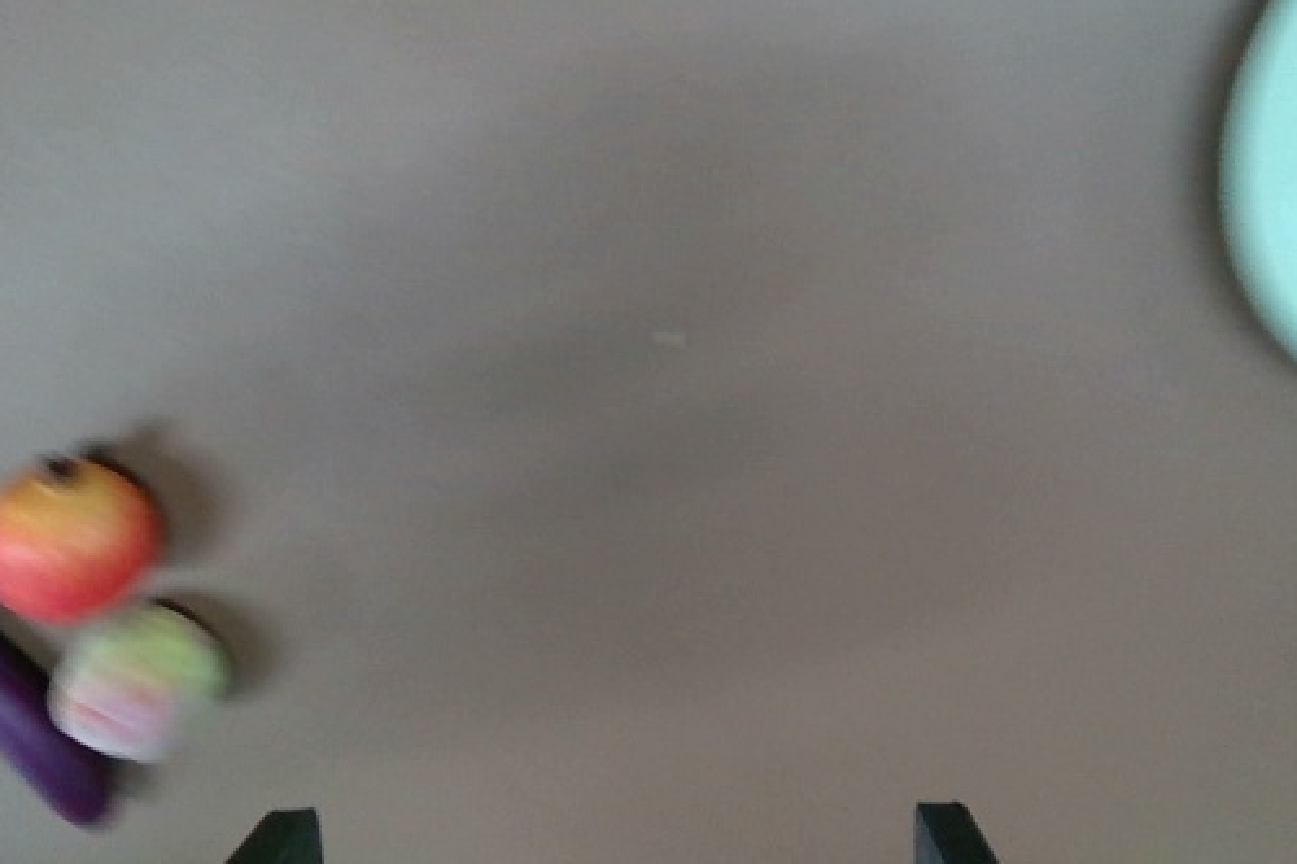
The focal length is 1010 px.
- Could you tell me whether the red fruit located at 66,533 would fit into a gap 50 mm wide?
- nope
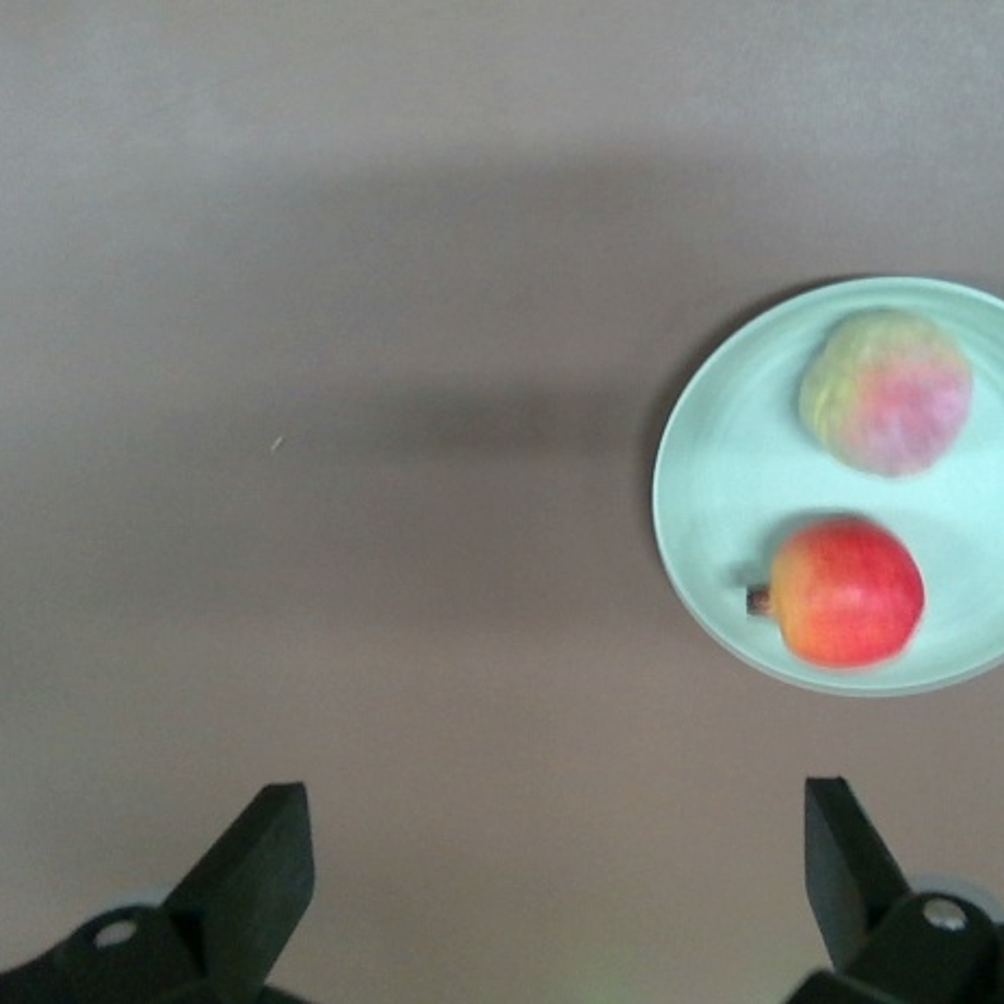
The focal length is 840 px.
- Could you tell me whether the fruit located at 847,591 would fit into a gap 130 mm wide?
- yep
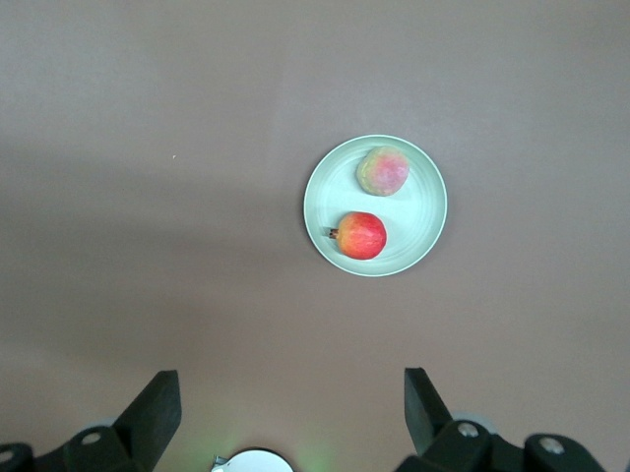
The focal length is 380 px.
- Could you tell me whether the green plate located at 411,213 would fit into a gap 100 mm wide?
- nope
